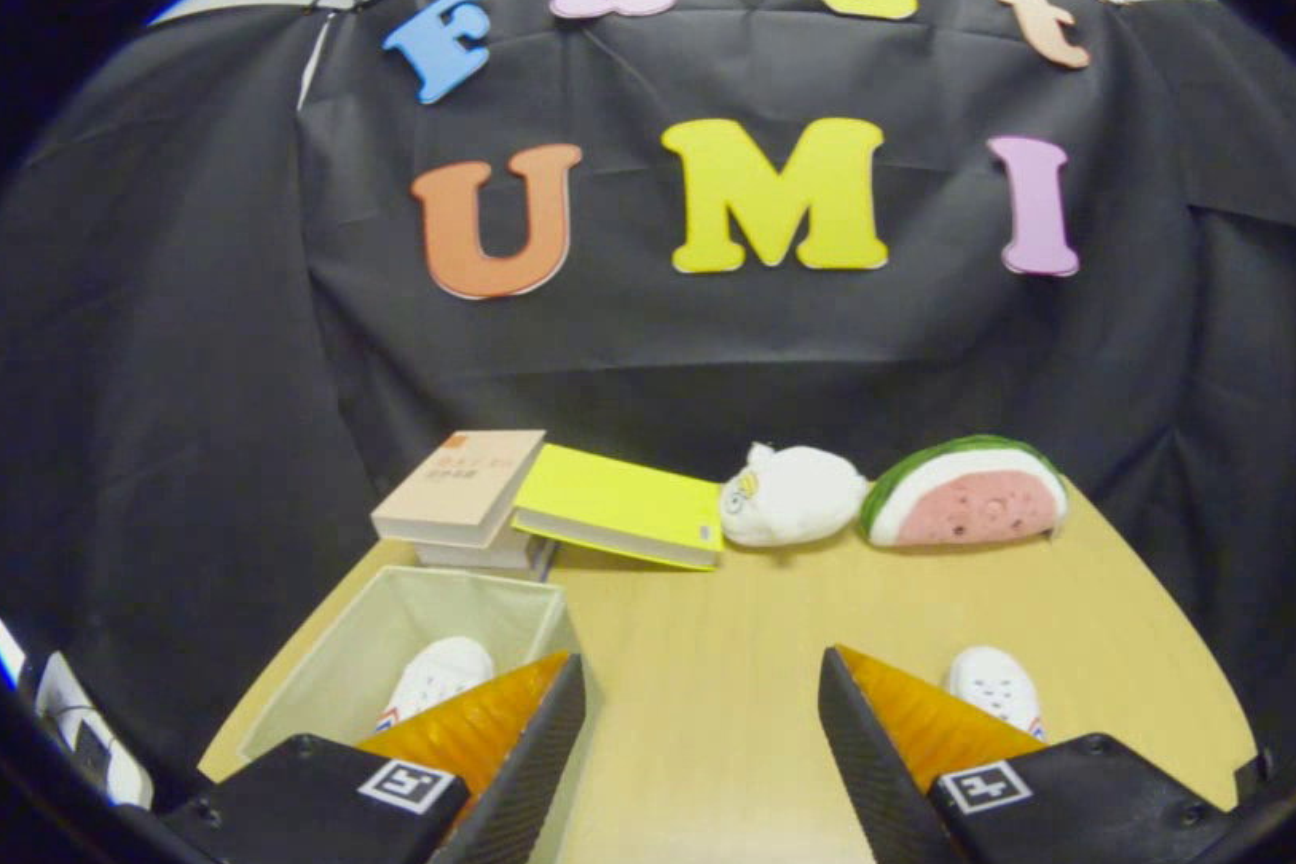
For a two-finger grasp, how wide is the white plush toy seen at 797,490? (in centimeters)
approx. 18.9 centimeters

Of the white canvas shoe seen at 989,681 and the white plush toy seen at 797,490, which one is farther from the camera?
the white plush toy

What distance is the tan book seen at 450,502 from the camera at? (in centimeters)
approx. 57.4 centimeters

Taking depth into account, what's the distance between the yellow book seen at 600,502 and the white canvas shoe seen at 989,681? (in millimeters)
approx. 489 millimeters

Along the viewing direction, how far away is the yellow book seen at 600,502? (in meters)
approx. 0.624 meters

